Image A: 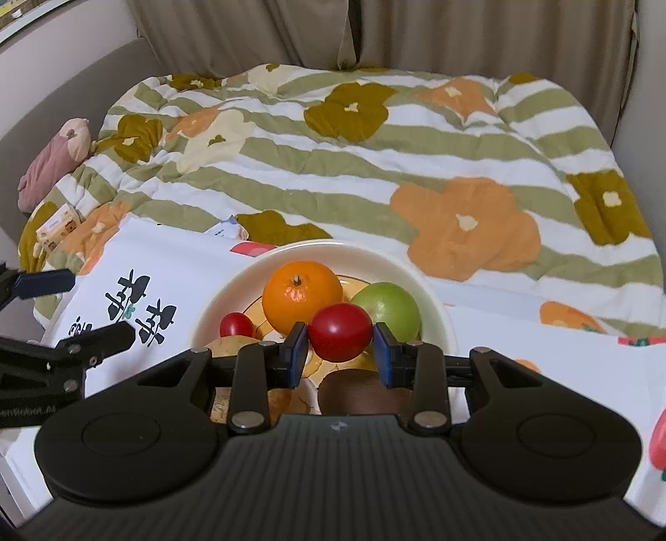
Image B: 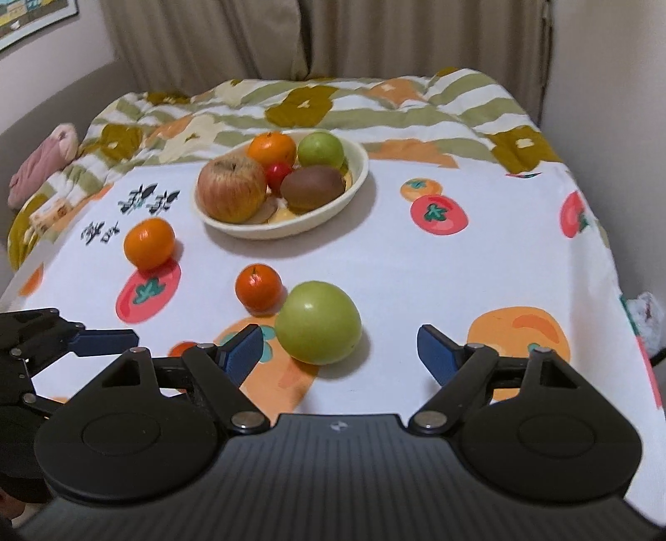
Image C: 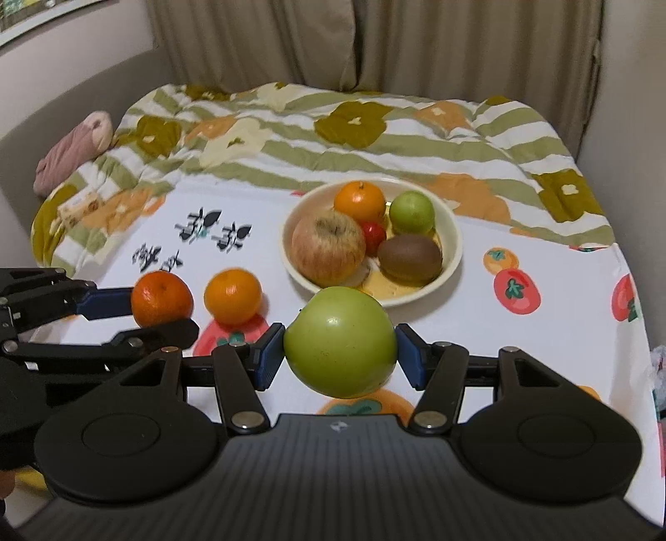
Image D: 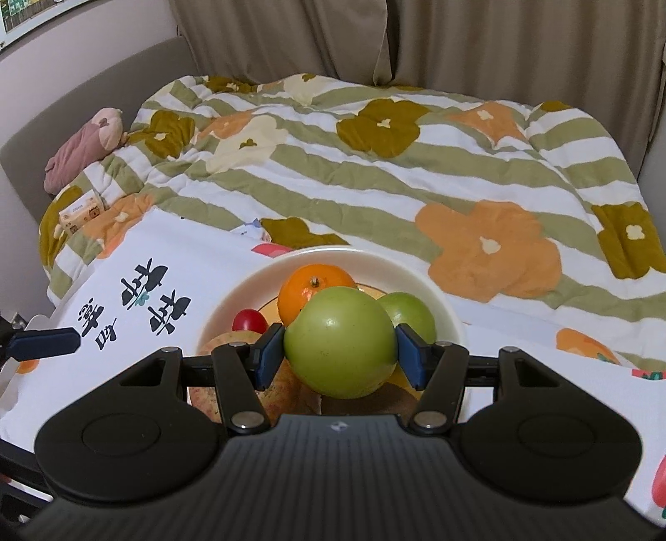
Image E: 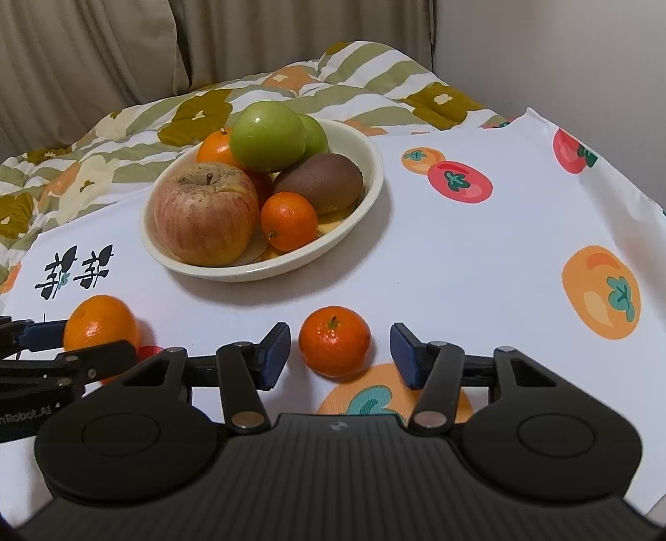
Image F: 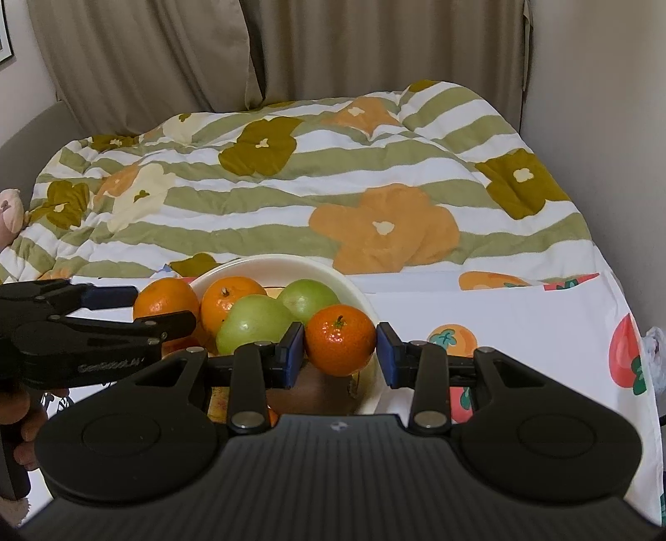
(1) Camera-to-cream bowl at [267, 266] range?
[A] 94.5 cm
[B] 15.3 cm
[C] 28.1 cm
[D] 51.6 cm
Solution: C
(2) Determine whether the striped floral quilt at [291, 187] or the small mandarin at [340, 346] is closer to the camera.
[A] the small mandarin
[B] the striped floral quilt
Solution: A
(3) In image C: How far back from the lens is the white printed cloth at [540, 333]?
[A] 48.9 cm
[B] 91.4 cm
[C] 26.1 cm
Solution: C
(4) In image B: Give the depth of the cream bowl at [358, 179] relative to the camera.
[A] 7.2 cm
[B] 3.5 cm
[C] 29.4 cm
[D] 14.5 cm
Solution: C
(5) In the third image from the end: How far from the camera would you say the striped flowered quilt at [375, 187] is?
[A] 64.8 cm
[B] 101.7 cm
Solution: A
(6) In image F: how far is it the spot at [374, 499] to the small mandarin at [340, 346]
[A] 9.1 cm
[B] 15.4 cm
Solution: A
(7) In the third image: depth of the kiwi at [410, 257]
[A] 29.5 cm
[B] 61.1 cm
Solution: A
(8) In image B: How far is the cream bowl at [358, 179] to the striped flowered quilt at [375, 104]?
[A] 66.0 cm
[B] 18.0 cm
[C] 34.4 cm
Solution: A
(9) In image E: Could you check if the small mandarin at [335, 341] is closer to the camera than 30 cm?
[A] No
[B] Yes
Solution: B
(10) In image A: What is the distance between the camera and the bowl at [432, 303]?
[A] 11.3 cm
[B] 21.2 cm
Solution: B
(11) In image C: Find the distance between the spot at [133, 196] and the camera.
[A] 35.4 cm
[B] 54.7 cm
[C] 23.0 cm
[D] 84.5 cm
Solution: D
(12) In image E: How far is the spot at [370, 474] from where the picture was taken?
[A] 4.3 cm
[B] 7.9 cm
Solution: A
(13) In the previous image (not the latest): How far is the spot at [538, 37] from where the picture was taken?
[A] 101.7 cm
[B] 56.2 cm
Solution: B
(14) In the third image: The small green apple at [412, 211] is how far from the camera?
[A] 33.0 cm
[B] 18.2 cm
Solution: A
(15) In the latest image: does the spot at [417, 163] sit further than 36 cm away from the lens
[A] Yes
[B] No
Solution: A
